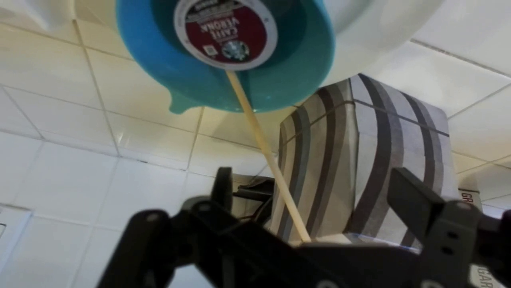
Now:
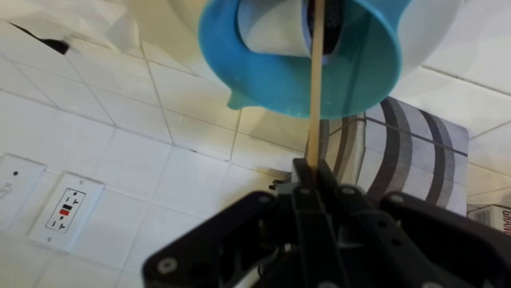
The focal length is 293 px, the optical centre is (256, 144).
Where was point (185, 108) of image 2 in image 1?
[134, 108]
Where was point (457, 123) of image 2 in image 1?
[434, 105]
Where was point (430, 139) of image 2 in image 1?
[415, 120]
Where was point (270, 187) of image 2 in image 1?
[232, 195]
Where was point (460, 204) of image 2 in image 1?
[452, 185]
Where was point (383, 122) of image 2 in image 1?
[371, 104]
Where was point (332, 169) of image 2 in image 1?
[320, 161]
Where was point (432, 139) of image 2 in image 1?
[417, 120]
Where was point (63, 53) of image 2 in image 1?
out of view
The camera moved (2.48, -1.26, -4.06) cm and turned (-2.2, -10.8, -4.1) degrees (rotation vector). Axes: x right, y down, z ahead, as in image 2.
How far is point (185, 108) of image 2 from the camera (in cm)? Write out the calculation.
Same point in image 1: (134, 108)
Lens distortion: small
Without the rotation = (134, 108) rotated by (2.2, 10.8, 4.1) degrees = (197, 93)
Disparity in y = 93 − 108 = -15 px
Pixels from centre = 93 − 144 = -51 px
Depth = (focal length × move down − pixels from centre × move ahead) ÷ disparity = (293 × (-1.26) − (-51) × (-4.06)) ÷ (-15) = (-369.18 − 207.06) ÷ (-15) = -576.24 ÷ (-15) = 38.4 cm
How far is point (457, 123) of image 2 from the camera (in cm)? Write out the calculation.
Same point in image 1: (434, 105)
Lens distortion: small
Without the rotation = (434, 105) rotated by (2.2, 10.8, 4.1) degrees = (525, 104)
Disparity in x = 525 − 457 = 68 px
Pixels from centre = 525 − 256 = 269 px
Depth = (focal length × move right − pixels from centre × move ahead) ÷ disparity = (293 × 2.48 − 269 × (-4.06)) ÷ 68 = (726.64 − (-1092.14)) ÷ 68 = 1818.78 ÷ 68 = 26.7 cm
